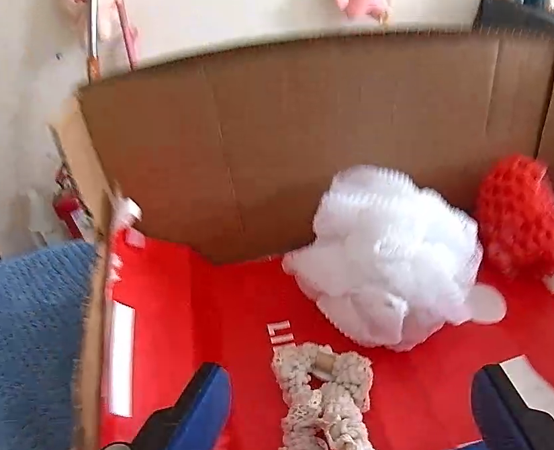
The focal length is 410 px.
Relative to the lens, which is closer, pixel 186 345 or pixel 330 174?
pixel 186 345

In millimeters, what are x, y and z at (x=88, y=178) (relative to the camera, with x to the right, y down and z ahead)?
(-95, -24, 192)

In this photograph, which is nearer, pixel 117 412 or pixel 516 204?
pixel 117 412

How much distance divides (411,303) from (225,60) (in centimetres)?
14.3

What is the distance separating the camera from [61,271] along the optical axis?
286mm

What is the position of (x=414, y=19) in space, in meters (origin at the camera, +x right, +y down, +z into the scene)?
(0.399, -0.651, 1.130)

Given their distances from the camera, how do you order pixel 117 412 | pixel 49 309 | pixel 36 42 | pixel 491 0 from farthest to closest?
pixel 491 0, pixel 36 42, pixel 49 309, pixel 117 412

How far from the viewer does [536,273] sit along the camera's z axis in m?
0.221

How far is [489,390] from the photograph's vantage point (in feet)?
0.289

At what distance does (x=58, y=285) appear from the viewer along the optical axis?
274 millimetres

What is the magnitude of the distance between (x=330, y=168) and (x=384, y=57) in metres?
0.071

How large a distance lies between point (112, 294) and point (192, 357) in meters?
0.050

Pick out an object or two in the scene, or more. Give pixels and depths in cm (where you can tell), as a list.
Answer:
- open cardboard box (352, 129): 22.3 cm
- white mesh bath pouf (392, 257)
- cream knitted scrunchie (329, 416): 15.5 cm
- red knobbly sponge (522, 219): 21.5 cm

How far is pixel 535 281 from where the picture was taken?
8.98 inches

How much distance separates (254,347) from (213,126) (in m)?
0.118

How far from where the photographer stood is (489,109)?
226 mm

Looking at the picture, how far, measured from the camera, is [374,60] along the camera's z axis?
0.200 metres

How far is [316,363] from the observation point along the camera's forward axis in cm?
18.9
